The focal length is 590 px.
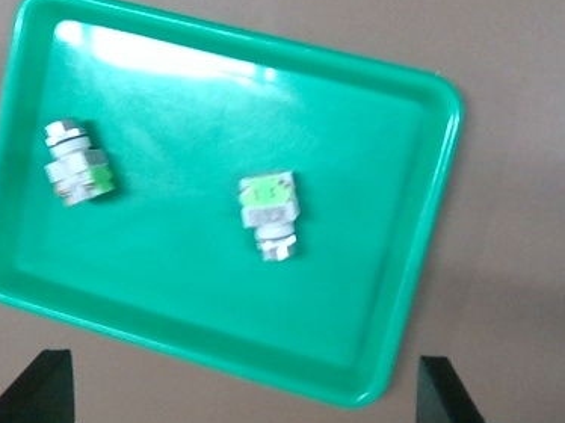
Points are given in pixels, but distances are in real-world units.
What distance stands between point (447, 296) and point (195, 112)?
0.239 meters

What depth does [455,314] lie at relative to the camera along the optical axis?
452mm

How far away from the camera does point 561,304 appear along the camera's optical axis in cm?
44.0

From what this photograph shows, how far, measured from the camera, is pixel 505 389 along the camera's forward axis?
45.7 centimetres

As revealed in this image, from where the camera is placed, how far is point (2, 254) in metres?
0.483

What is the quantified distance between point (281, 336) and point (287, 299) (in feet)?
0.099

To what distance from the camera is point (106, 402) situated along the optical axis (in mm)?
503

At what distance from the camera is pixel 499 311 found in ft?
1.467

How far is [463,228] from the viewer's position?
1.441 feet

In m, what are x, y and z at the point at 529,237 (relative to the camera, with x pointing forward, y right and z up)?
(0.434, 0.183, -0.019)

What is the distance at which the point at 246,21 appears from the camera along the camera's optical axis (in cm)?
43.2

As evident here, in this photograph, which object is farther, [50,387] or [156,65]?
[156,65]

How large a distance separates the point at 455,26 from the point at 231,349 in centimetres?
29.6

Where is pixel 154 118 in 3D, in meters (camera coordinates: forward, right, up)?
(0.454, -0.100, 0.073)

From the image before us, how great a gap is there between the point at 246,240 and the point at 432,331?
6.26 inches

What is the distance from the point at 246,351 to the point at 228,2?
0.883 ft

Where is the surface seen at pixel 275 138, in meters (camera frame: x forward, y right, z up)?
(0.445, -0.005, 0.056)

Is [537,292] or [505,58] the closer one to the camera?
[505,58]

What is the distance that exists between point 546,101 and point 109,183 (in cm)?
33.2

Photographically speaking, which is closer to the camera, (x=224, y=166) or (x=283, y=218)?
(x=283, y=218)

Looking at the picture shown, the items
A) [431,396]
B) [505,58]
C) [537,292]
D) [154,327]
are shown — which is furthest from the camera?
[154,327]

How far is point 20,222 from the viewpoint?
1.591 ft

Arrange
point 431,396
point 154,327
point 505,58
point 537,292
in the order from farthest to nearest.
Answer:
point 154,327 > point 537,292 > point 505,58 > point 431,396
